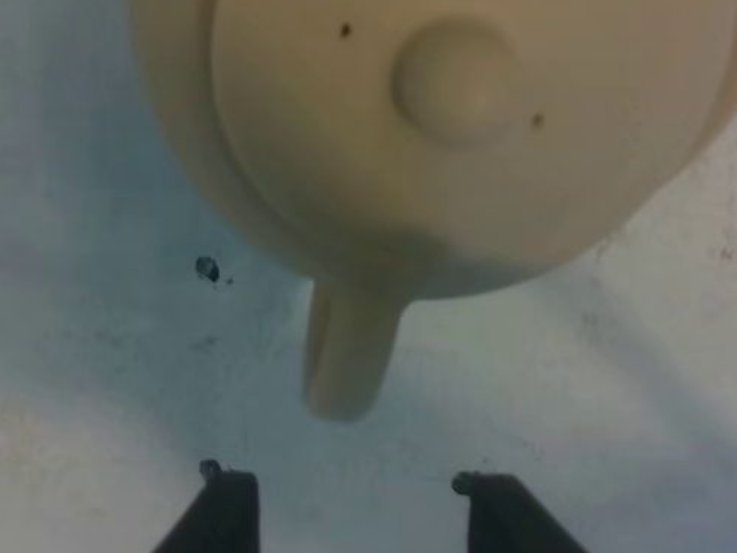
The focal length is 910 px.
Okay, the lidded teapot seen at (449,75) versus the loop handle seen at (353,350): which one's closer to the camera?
lidded teapot
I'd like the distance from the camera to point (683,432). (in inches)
8.5
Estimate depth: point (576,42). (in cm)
10.7
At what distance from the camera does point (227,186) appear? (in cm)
12.6
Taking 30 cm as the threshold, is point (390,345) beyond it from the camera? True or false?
false
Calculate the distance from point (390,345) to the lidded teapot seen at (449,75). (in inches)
2.0
